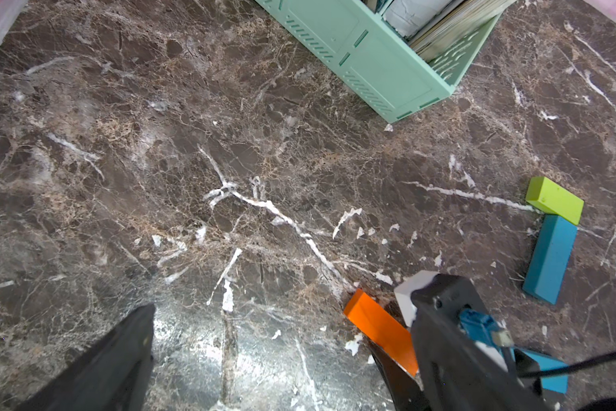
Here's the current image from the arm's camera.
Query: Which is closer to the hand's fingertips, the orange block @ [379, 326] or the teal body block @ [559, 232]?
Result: Looks like the orange block.
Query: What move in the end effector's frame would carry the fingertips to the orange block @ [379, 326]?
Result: The fingertips will meet the orange block @ [379, 326] after a gripper-frame move of 9.2 centimeters right, 15.5 centimeters down and 10.5 centimeters forward.
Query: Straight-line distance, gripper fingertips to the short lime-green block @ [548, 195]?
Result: About 37.5 centimeters straight-line.
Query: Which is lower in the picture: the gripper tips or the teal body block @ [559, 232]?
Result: The gripper tips are lower in the picture.
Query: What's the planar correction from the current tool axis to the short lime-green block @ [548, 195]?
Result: Shift 30.6 centimeters right and 7.8 centimeters down.
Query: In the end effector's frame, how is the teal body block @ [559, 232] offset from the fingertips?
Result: Move the gripper 31.6 centimeters right, 11.1 centimeters down and 18.2 centimeters forward.
